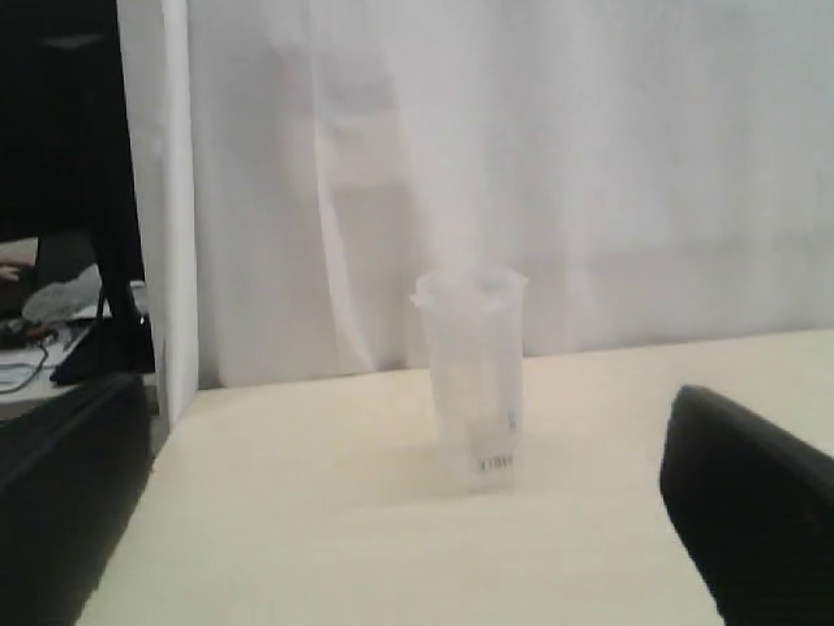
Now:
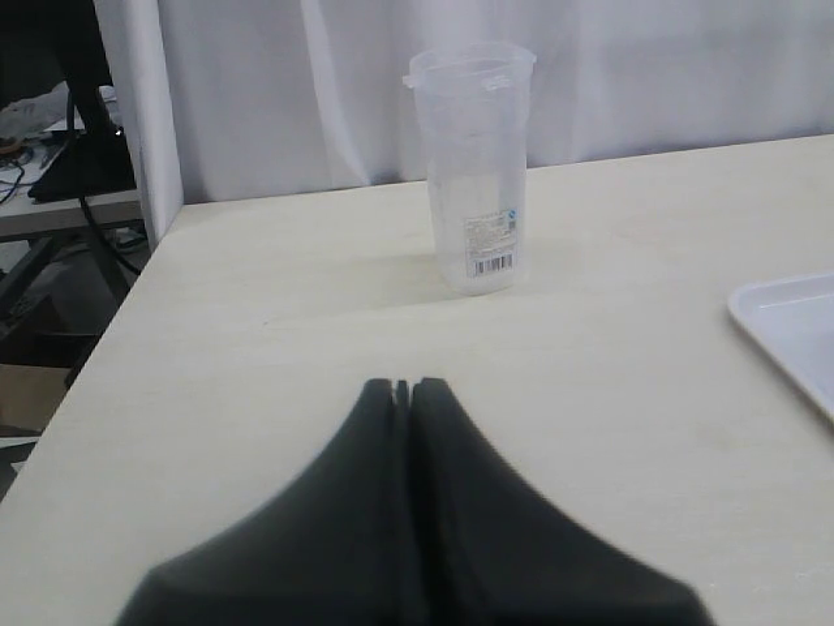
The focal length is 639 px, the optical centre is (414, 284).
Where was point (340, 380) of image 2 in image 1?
[345, 590]
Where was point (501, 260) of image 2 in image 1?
[502, 458]
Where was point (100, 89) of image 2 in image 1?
[131, 282]
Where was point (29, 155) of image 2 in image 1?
[53, 337]
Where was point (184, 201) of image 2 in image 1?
[198, 387]
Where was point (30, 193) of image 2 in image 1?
[52, 377]
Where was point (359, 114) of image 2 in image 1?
[368, 309]
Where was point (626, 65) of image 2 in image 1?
[610, 269]
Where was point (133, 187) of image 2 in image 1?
[152, 371]
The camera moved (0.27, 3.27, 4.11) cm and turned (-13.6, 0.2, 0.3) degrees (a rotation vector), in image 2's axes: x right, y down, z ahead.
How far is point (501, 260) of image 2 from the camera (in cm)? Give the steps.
Same point in image 1: (502, 458)
Lens distortion: small
Without the rotation = (502, 458) rotated by (13.6, -0.2, -0.3) degrees = (497, 302)
Parallax in y = 302 − 260 = 42 px
Pixels from centre = 302 − 284 = 18 px
Depth = (focal length × move down − pixels from centre × move ahead) / parallax = (639 × 3.27 − 18 × 4.11) / 42 = (2089.53 − 73.98) / 42 = 2015.55 / 42 = 48.0 cm
